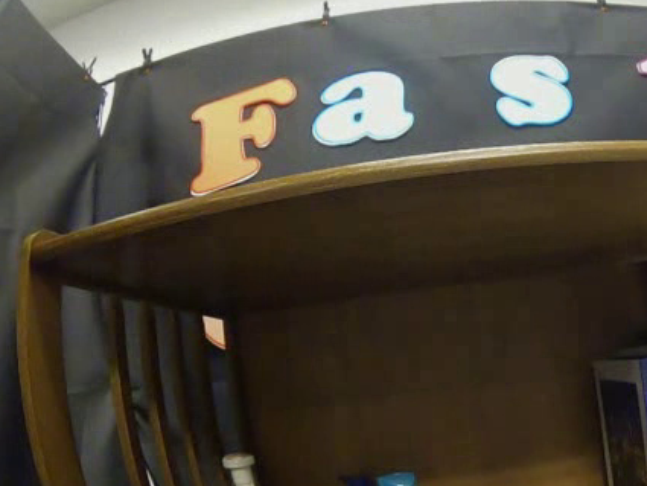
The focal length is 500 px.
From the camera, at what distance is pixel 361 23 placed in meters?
1.296

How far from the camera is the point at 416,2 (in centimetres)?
142.2

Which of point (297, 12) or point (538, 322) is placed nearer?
point (538, 322)

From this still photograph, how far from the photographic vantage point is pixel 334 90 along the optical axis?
121.1 centimetres

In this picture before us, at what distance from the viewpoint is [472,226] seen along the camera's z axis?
1.304 feet

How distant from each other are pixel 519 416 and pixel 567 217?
32.9cm

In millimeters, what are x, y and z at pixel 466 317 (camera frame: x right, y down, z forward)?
(180, 108, 606)

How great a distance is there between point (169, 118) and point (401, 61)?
25.23 inches

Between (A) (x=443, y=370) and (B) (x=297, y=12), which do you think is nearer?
(A) (x=443, y=370)

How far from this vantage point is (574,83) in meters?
1.069

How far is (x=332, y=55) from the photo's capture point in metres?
1.263

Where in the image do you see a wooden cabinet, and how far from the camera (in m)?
(445, 230), 0.406 m

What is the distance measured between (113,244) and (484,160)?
10.70 inches

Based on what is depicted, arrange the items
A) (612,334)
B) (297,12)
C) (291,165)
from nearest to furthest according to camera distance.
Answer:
(612,334) < (291,165) < (297,12)

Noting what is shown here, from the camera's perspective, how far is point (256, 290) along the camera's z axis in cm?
55.6

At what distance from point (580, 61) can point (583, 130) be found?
0.258m

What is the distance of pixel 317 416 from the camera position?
615 millimetres

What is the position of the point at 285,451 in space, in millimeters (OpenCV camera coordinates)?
(-67, 304, 612)
